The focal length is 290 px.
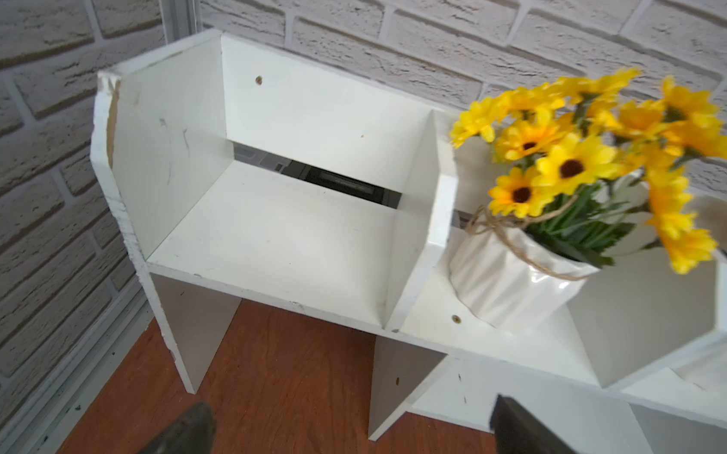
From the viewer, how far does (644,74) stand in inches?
16.79

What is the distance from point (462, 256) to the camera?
26.0 cm

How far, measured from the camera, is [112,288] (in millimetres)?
428

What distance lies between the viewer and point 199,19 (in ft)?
1.523

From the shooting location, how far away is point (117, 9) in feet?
1.129

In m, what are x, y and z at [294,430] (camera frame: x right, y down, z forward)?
(-0.089, 0.248, 0.365)

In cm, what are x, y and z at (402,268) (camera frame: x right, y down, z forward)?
(2.8, 2.8, 20.8)

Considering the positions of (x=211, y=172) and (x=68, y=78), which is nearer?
(x=211, y=172)

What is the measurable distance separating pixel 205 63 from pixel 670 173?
12.47 inches

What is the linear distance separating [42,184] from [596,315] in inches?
22.06

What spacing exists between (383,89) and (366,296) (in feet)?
0.531

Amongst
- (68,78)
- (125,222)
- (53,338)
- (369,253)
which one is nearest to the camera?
(125,222)

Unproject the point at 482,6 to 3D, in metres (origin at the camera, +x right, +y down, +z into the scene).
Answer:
(0.163, -0.282, 0.411)

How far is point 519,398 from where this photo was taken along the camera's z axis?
13.66 inches

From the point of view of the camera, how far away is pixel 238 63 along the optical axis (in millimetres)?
249

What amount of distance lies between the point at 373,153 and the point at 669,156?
0.656ft

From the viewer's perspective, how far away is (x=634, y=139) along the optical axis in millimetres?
182

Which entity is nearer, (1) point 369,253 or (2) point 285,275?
(2) point 285,275

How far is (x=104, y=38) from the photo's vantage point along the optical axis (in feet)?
1.094

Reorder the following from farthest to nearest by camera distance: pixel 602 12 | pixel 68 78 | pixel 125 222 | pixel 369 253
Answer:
pixel 602 12, pixel 68 78, pixel 369 253, pixel 125 222

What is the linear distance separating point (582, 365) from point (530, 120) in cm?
19.6

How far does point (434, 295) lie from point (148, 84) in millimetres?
247

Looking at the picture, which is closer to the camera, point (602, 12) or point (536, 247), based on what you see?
point (536, 247)
